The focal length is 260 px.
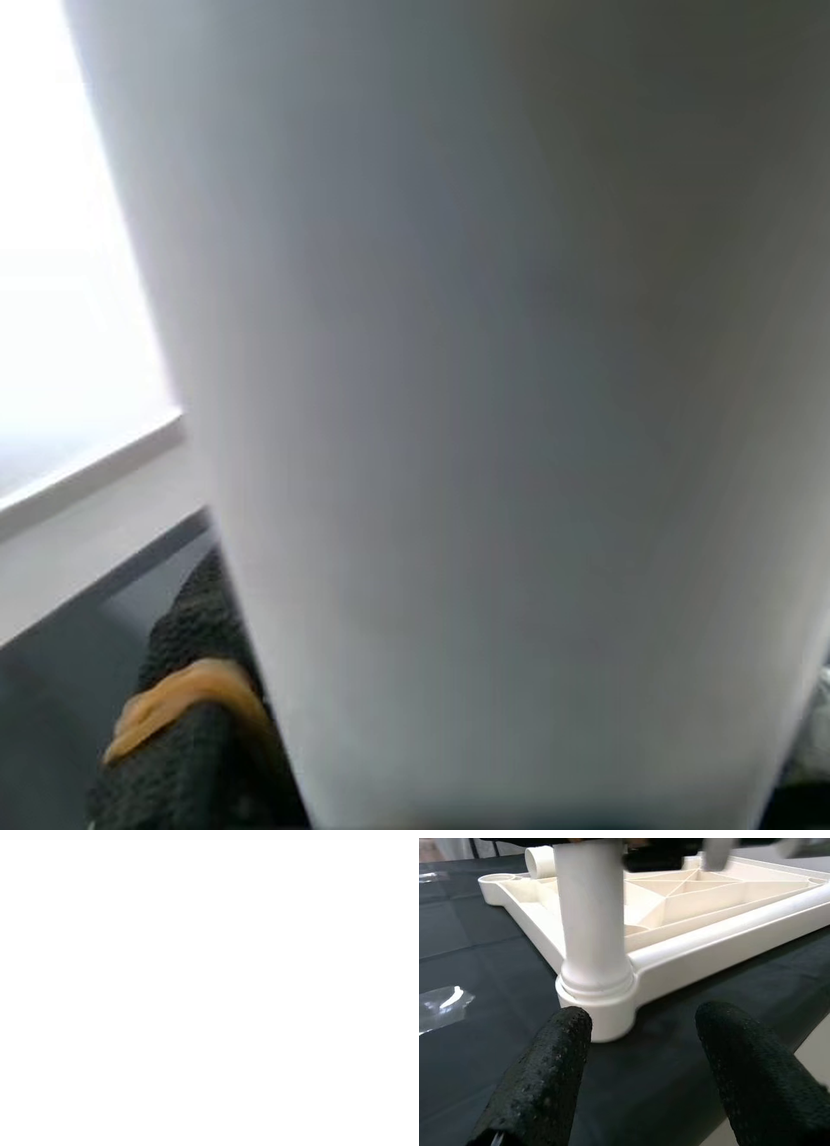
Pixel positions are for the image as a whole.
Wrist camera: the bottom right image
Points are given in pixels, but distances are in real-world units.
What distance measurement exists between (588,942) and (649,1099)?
9.8 centimetres

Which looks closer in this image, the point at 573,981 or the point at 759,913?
the point at 573,981

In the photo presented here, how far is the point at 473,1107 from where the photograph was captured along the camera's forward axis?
150 millimetres

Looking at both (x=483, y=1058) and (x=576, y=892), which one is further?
(x=483, y=1058)

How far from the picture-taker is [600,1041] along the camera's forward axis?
0.186 meters

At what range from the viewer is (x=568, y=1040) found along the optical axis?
0.074 meters

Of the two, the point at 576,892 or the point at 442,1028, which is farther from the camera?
the point at 442,1028

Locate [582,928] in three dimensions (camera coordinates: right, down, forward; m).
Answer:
(-0.023, -0.034, 0.139)

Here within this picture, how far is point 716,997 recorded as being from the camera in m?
0.227

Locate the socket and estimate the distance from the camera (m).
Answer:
(596,999), 0.158 m

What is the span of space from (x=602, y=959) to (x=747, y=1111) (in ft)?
0.349

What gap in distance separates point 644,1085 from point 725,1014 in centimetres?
9.5

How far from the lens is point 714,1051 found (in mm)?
84

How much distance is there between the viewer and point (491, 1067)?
17.1 centimetres

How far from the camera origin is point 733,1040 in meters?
0.075

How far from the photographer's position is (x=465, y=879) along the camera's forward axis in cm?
51.3

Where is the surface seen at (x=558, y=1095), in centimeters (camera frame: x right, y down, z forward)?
(-1.6, 2.4, 6.2)

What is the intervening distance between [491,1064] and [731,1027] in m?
0.158
